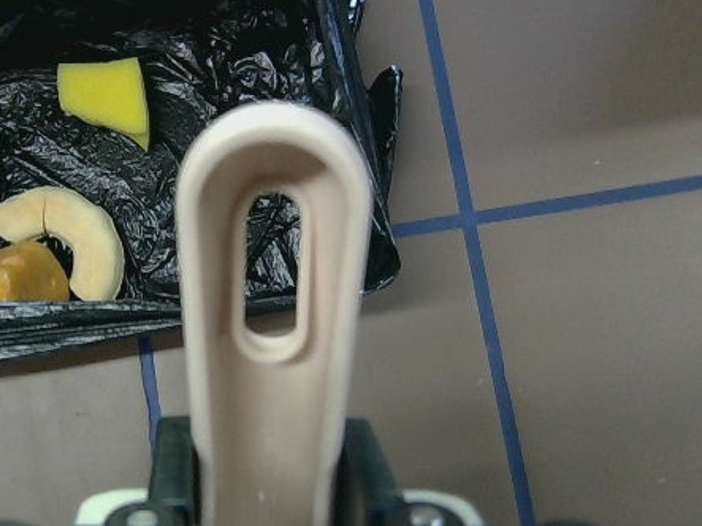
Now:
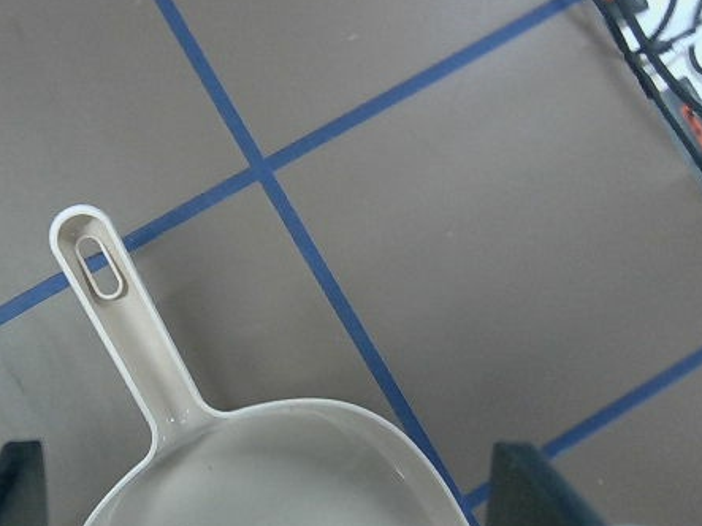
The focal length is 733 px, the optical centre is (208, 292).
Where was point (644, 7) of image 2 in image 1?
out of view
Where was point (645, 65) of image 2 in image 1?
out of view
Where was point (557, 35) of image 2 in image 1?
out of view
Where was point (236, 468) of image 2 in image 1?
out of view
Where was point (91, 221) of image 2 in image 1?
out of view
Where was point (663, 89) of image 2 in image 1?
out of view
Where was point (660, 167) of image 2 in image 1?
out of view
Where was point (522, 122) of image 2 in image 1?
out of view
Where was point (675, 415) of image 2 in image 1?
out of view
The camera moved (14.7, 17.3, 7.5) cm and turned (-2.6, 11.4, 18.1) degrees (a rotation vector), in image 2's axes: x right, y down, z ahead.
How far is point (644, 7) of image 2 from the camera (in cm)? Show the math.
Same point in image 1: out of view, so can't triangulate
Depth ≈ 46.4 cm
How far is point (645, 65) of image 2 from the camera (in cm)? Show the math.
Same point in image 1: out of view, so can't triangulate
Depth ≈ 46.8 cm
